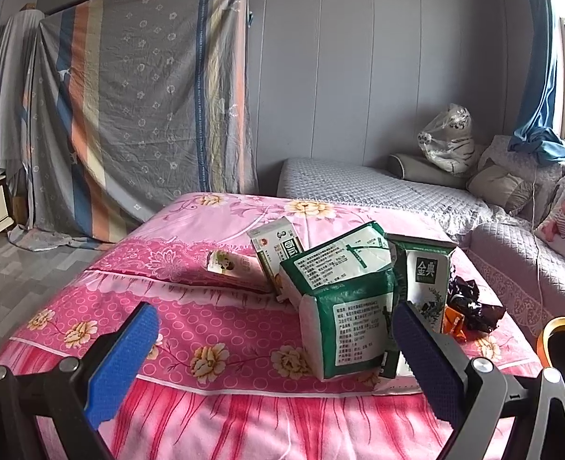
distance between the spot at (x=129, y=13) and the spot at (x=405, y=208) (feet): 6.0
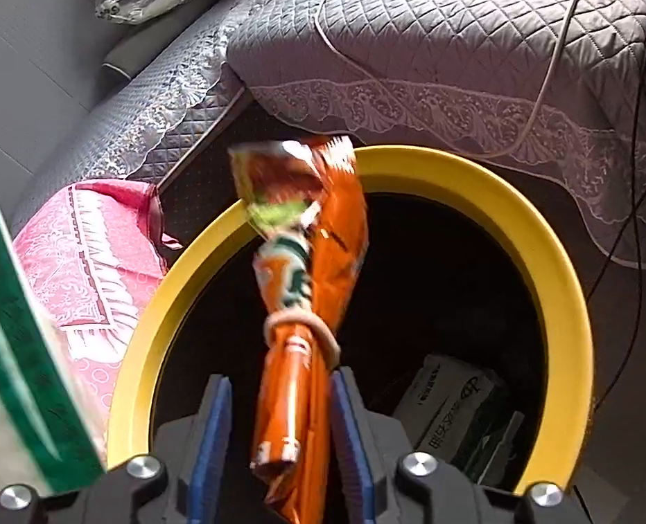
distance between the spot at (x=310, y=32) and the spot at (x=208, y=439) (feet): 2.5
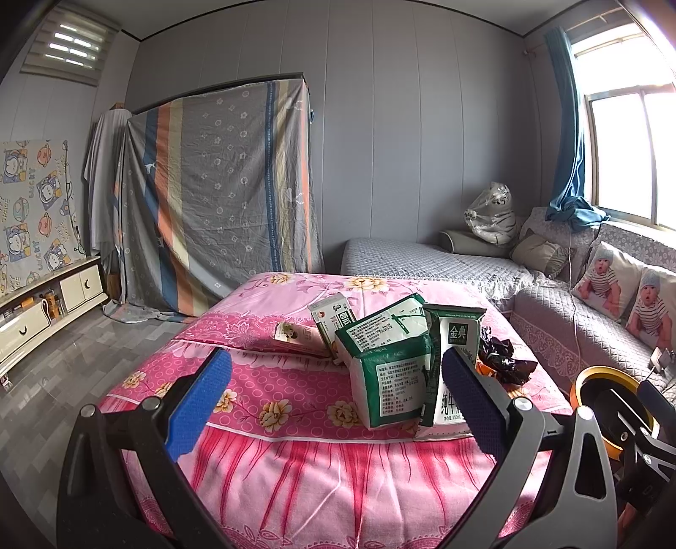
distance between the spot at (x=323, y=225) and the spot at (x=184, y=77) (feet): 6.8
